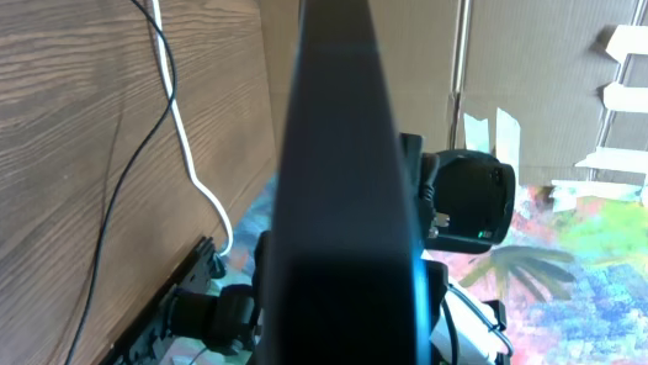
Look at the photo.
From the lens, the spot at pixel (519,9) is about 79.9 cm away.
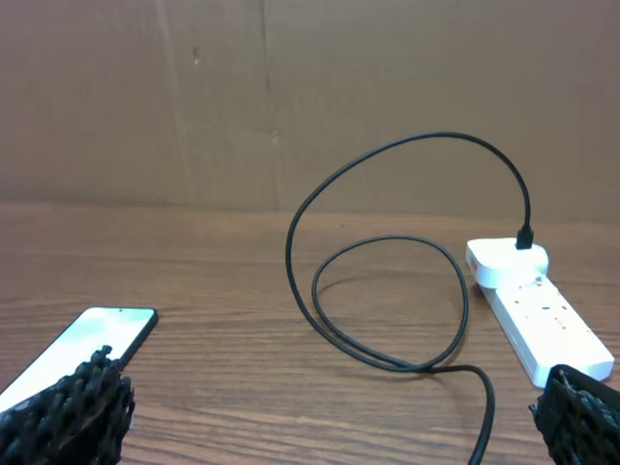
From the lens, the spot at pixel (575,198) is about 55.6 cm away.
